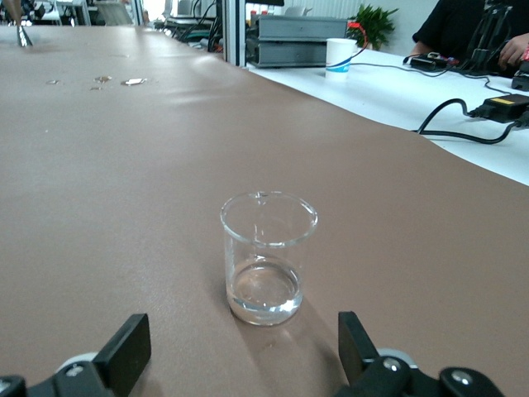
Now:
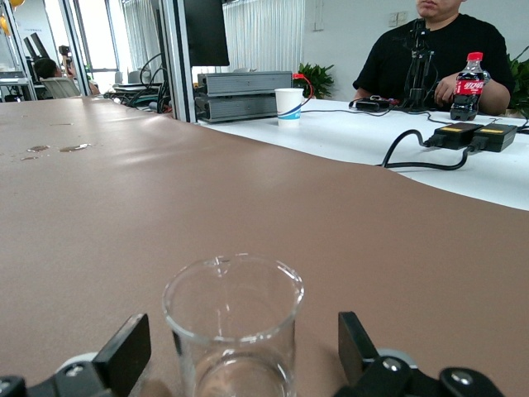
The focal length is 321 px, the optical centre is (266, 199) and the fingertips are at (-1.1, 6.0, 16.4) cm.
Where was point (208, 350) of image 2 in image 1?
[244, 257]
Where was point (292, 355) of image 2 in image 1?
[303, 268]
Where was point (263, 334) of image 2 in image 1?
[285, 243]
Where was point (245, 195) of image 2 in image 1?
[284, 145]
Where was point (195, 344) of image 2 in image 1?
[239, 243]
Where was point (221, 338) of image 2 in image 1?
[257, 241]
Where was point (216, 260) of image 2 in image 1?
[257, 194]
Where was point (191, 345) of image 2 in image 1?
[235, 247]
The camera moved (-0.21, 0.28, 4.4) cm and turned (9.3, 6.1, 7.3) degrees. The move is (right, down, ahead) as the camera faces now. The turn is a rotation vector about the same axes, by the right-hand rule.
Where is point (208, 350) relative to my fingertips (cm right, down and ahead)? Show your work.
In image 1: (244, 257)
Lens distortion: small
With the camera's turn undone = (244, 257) rotated by (-9.3, -6.1, -7.3) degrees = (219, 319)
Disparity in y = 319 - 350 = -31 px
Pixels from centre = 319 - 199 = 120 px
Depth = (focal length * move down - pixels from centre * move ahead) / disparity = (321 * 0.28 - 120 * 4.4) / (-31) = (89.88 - 528) / (-31) = -438.12 / (-31) = 14.1 cm
Right of the camera = (x - centre x) * depth / focal length = (208 - 266) * 14.1 / 321 = -2.5 cm
Down from the camera = (y - centre y) * depth / focal length = (350 - 199) * 14.1 / 321 = 6.6 cm
From the fingertips = (right, down, depth) - fingertips = (-2.5, 6.6, 14.1) - (-1.1, 6.0, 16.4) = (-1.4, 0.6, -2.3) cm
If I closed now, would that point be between the fingertips? yes
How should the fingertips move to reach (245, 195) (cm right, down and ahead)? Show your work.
In image 1: (284, 145)
Lens distortion: small
With the camera's turn undone = (284, 145) rotated by (-9.3, -6.1, -7.3) degrees = (246, 198)
Disparity in y = 198 - 195 = 3 px, too small to triangulate
Depth ~ 34.2 cm
Right of the camera = (x - centre x) * depth / focal length = (245 - 266) * 34.2 / 321 = -2.2 cm
Down from the camera = (y - centre y) * depth / focal length = (195 - 199) * 34.2 / 321 = -0.4 cm
From the fingertips = (right, down, depth) - fingertips = (-2.2, -0.4, 34.2) - (-1.1, 6.0, 16.4) = (-1.1, -6.4, 17.8) cm
If I closed now, would that point be between the fingertips? no
